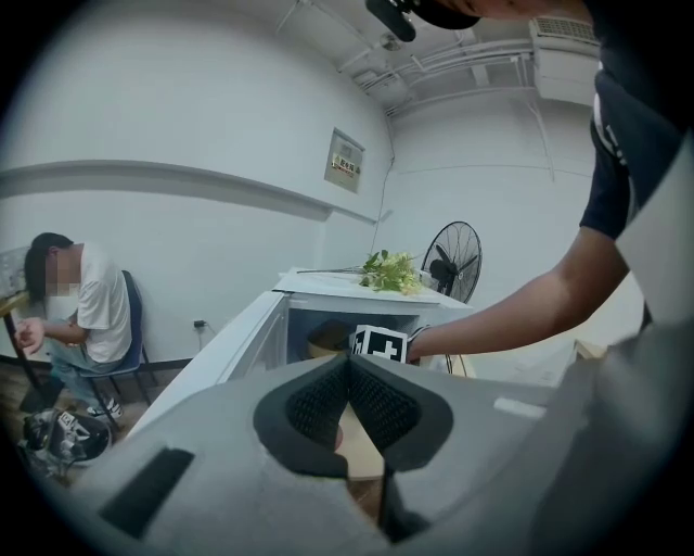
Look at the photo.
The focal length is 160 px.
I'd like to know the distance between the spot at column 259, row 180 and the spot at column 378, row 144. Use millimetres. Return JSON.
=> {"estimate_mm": 1526}
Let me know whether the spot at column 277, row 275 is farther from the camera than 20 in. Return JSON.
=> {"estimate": true}
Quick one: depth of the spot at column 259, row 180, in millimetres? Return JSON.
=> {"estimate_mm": 956}
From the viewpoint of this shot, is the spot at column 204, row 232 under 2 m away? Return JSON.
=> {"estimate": true}
